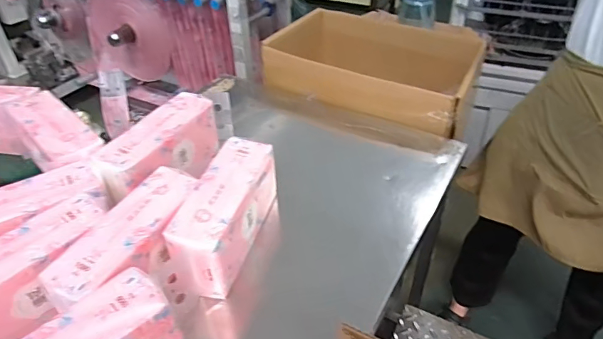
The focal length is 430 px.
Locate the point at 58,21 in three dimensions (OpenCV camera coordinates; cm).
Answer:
(-128.0, -78.4, 227.3)

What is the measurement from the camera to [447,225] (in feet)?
4.890

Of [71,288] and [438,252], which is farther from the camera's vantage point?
[438,252]

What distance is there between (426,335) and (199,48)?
146.4 cm

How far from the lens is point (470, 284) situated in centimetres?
135.5

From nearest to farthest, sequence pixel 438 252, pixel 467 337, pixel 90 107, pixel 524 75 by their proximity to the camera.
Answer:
pixel 467 337
pixel 438 252
pixel 524 75
pixel 90 107

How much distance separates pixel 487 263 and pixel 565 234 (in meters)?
0.412

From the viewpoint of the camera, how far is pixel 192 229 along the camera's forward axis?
620 mm

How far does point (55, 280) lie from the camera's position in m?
0.559

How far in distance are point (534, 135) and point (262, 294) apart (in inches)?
25.02

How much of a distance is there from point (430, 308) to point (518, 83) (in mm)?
955

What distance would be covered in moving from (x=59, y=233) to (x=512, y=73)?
169.1cm

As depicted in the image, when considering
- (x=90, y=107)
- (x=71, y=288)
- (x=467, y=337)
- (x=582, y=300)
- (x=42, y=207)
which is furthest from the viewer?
(x=90, y=107)

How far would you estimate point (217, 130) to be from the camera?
0.970 m

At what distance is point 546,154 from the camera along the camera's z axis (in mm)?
878

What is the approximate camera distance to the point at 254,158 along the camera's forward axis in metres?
0.752

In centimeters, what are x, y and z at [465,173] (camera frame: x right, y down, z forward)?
(42.3, 1.0, 111.4)

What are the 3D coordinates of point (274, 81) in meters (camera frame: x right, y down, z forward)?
(-0.072, -0.237, 1.159)

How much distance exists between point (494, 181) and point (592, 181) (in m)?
0.192

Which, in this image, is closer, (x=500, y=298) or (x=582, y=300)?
(x=582, y=300)

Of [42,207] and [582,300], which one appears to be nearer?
[42,207]

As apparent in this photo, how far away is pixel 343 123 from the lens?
1111 millimetres

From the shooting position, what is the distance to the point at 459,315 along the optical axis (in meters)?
1.410
